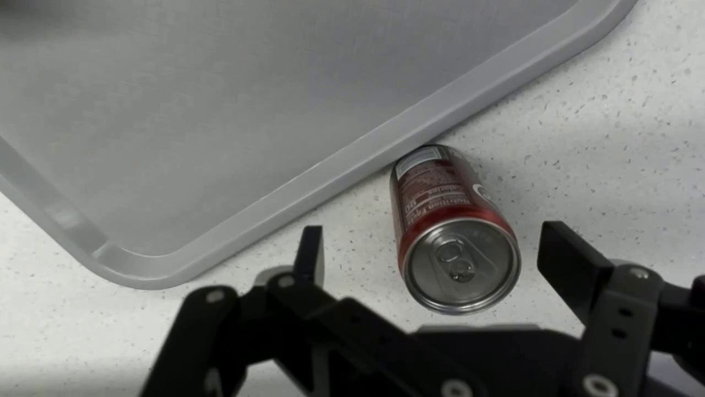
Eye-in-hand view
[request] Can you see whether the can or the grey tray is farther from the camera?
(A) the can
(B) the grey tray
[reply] B
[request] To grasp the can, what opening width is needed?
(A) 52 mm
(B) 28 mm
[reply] A
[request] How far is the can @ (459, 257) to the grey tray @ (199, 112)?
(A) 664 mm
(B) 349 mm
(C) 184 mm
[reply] C
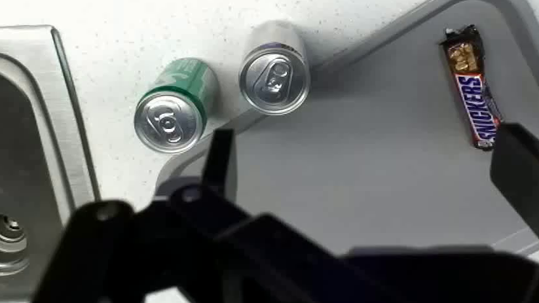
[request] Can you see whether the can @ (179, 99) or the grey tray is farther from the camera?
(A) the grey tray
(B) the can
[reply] A
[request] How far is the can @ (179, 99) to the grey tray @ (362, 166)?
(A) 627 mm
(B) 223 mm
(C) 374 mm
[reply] B
